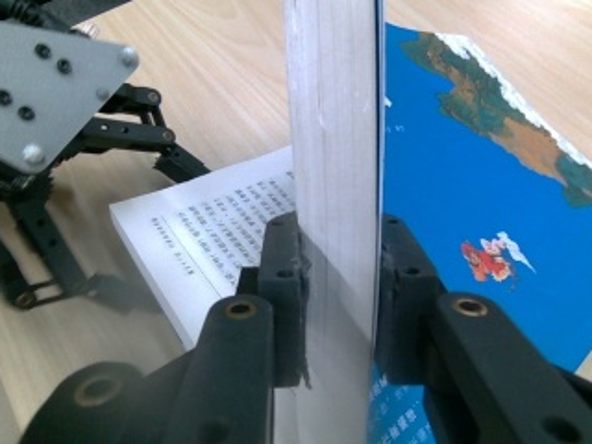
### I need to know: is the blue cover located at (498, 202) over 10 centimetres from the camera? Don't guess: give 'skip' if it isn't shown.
Yes.

